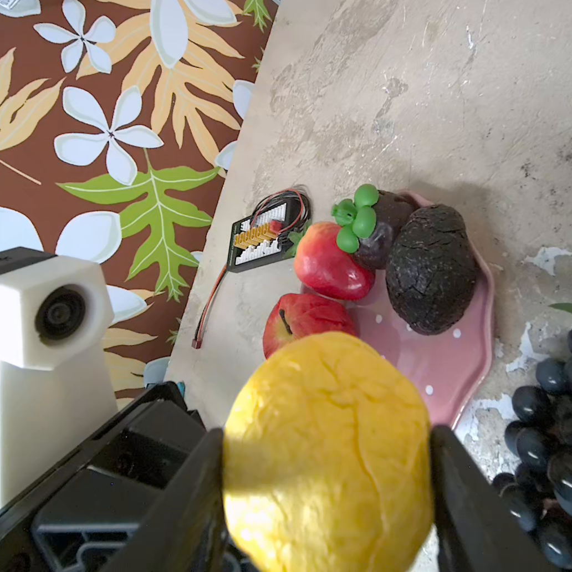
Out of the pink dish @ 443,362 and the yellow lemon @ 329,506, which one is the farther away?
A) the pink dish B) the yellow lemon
A
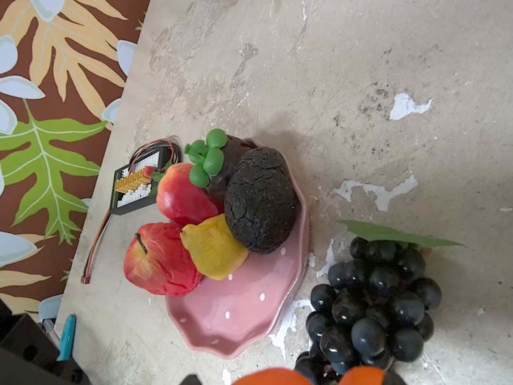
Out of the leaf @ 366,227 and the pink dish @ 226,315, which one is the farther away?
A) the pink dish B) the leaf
A
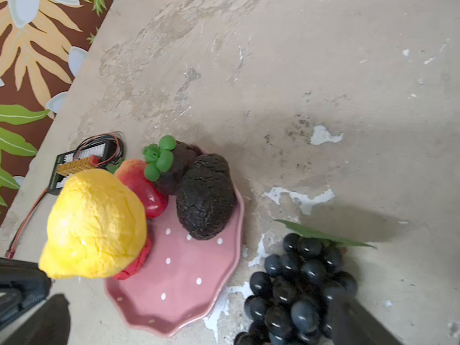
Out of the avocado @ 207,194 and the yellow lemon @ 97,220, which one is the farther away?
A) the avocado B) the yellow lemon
A
